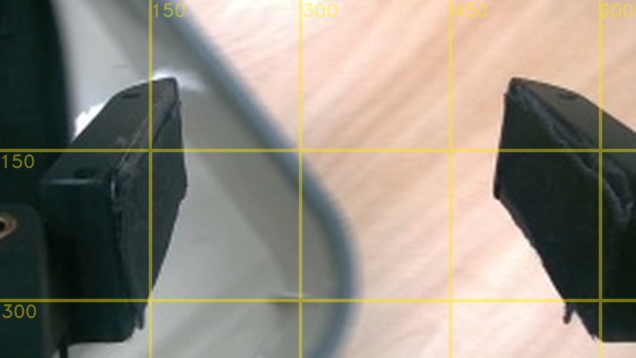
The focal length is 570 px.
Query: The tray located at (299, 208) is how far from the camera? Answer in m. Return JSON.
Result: {"value_m": 0.251}
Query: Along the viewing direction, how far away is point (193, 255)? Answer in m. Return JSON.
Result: {"value_m": 0.239}
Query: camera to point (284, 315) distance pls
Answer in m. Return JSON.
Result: {"value_m": 0.240}
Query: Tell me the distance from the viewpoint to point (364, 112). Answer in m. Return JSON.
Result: {"value_m": 0.266}
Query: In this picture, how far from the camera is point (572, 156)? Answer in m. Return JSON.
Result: {"value_m": 0.086}
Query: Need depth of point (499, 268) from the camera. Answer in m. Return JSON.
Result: {"value_m": 0.259}
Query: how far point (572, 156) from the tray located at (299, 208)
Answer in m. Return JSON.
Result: {"value_m": 0.173}
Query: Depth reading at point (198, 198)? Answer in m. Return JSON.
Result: {"value_m": 0.245}
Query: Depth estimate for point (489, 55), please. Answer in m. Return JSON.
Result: {"value_m": 0.284}
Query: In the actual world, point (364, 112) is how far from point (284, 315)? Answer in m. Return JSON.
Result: {"value_m": 0.099}
